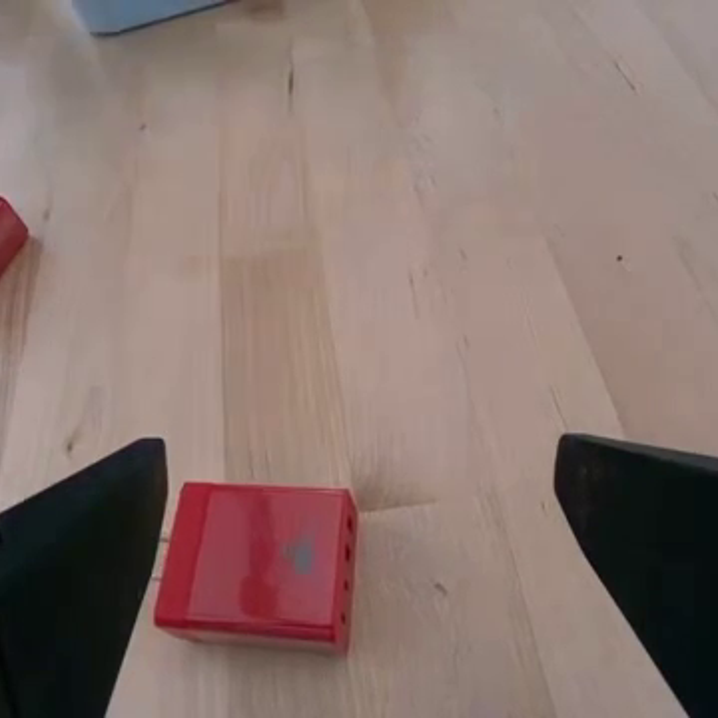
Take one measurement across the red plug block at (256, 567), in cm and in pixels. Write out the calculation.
True size: about 4.5 cm
Opposite edges: (250, 640), (264, 486)
Size in pixels = sqrt((264 - 250)^2 + (640 - 486)^2) = 155 px
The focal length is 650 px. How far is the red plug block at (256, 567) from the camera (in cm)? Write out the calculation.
Distance = focal length * true size / size in pixels = 650 * 4.5 / 155 = 18.9 cm
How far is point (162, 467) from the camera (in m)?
0.108
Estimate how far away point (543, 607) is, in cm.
19.6
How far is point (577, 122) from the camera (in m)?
0.306
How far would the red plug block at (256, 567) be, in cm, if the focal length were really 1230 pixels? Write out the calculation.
Distance = focal length * true size / size in pixels = 1230 * 4.5 / 155 = 35.7 cm
